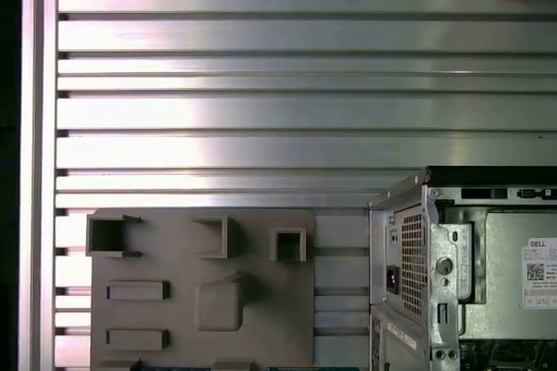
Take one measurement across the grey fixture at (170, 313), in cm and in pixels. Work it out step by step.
Physical size ≈ 21.9 cm
Edges: (91, 315), (313, 312)
Apparent size = sqrt((313 - 91)^2 + (315 - 312)^2) = 222 px
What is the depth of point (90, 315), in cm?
38.8
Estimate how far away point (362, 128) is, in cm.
39.2
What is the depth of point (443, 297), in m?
0.218
